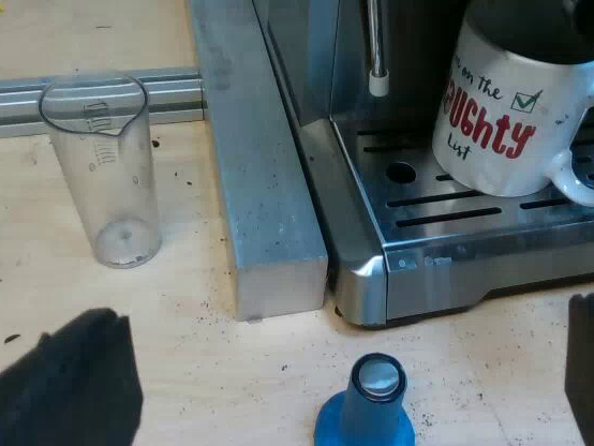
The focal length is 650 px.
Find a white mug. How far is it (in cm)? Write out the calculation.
Position in the image: (511, 113)
Opposite edges: (462, 22), (588, 206)
Span in the image = √((588 - 462)² + (206 - 22)²) = 223 px
Actual span ≈ 12.8 cm
Depth = focal length · actual span / span in the image = 650 · 12.8 / 223 = 37.3 cm
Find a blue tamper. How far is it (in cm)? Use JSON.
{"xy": [368, 410], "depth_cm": 28.1}
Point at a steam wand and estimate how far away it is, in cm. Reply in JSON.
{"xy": [375, 28], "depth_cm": 38.0}
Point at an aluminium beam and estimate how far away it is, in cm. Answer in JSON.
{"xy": [243, 146], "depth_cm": 39.9}
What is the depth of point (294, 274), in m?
0.353
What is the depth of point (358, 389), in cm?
27.8
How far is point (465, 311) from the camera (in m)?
0.397
